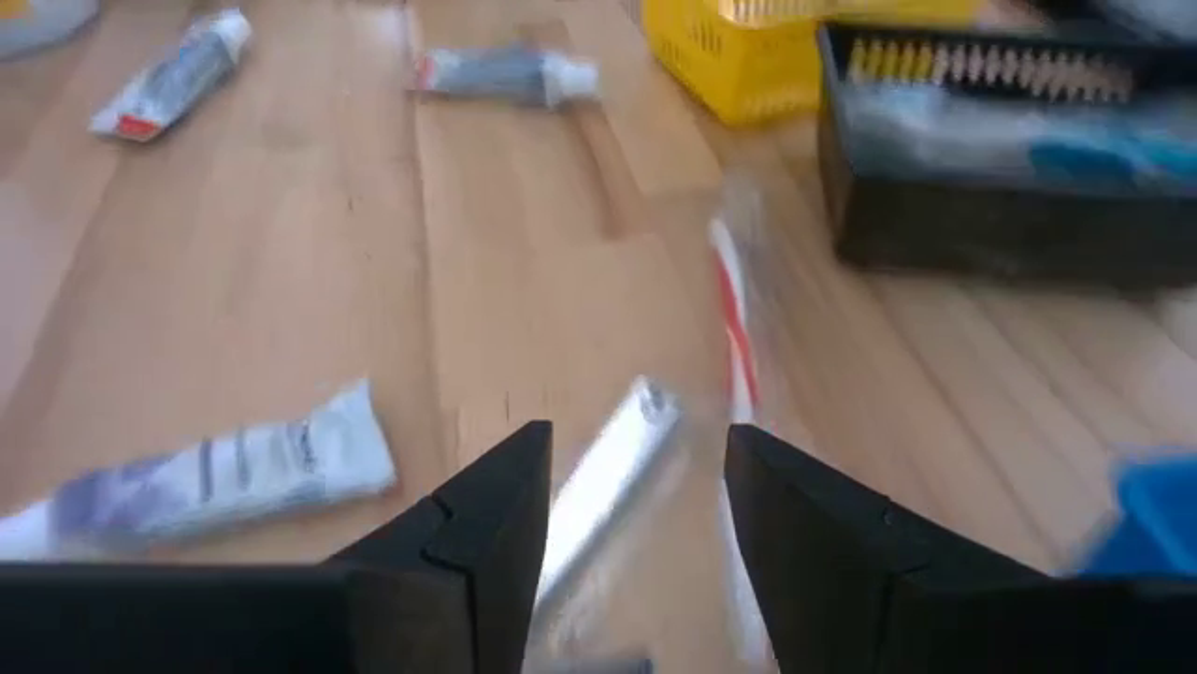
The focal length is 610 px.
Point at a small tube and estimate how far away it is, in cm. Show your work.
Location: (173, 85)
Edges: (158, 63), (195, 104)
Size in pixels = sqrt((195 - 158)^2 + (104 - 63)^2) = 55 px
Physical size ≈ 2.9 cm
Depth = focal length * physical size / size in pixels = 610 * 2.9 / 55 = 32.2 cm
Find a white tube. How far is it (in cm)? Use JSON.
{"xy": [302, 465], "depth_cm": 16.9}
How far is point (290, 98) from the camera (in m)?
0.32
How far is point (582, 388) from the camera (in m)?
0.20
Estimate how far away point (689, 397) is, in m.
0.20
